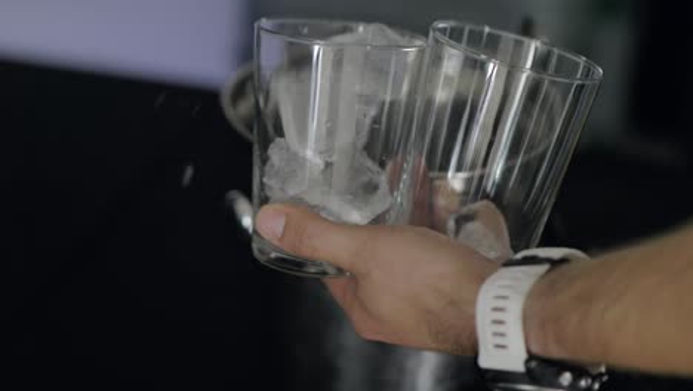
[request] How far do you reckon the transparent drinking glass located at (330,123) is from the surface at (329,205)? Answer in a sentence.
[reply] The actual distance between the transparent drinking glass located at (330,123) and the surface at (329,205) is close to 4.6 centimeters.
[request] If I'm looking through this camera, how far away is the transparent drinking glass located at (330,123)? Answer in a sentence.
[reply] The camera sees the transparent drinking glass located at (330,123) at a depth of 56.9 centimeters.
[request] Tell me the distance from the viewpoint to the surface at (665,277). Answer in a sentence.
[reply] The camera sees the surface at (665,277) at a depth of 51.3 centimeters.
[request] depth from camera for the surface at (329,205)
Answer in a sentence.
[reply] The distance from the camera to the surface at (329,205) is 59.5 centimeters.
[request] Is the white watch strap located at (510,310) farther from the camera than the surface at (240,206), or is it the other way around? Answer in a sentence.
[reply] Of the white watch strap located at (510,310) and the surface at (240,206), the one with the larger depth is the surface at (240,206).
[request] What distance separates the surface at (301,295) from the camera? Answer in a sentence.
[reply] The surface at (301,295) is at a depth of 70.8 centimeters.
[request] What distance separates the surface at (665,277) from the white watch strap located at (510,310)? Answer in a sentence.
[reply] The actual distance between the surface at (665,277) and the white watch strap located at (510,310) is close to 7.5 centimeters.
